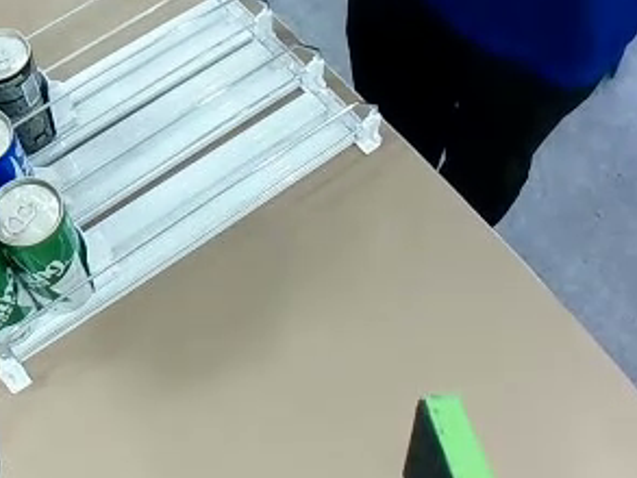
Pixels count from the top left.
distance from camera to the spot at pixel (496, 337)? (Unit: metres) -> Around 0.621 m.
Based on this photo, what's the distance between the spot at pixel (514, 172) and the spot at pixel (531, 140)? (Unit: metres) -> Around 0.093 m.
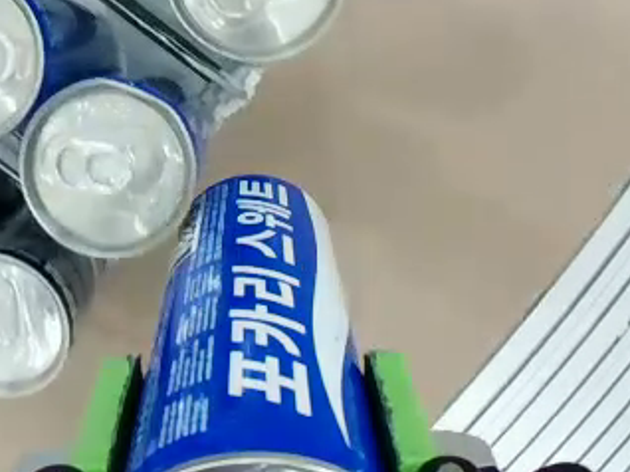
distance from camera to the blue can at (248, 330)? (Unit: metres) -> Around 0.134 m.
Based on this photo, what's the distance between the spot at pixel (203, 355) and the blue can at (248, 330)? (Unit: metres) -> Around 0.010 m.
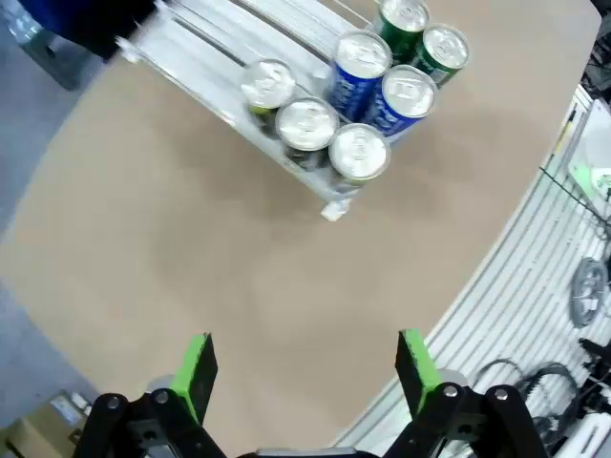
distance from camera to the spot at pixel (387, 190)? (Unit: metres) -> Around 0.425 m.
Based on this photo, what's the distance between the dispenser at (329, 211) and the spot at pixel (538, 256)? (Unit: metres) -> Around 0.464 m.
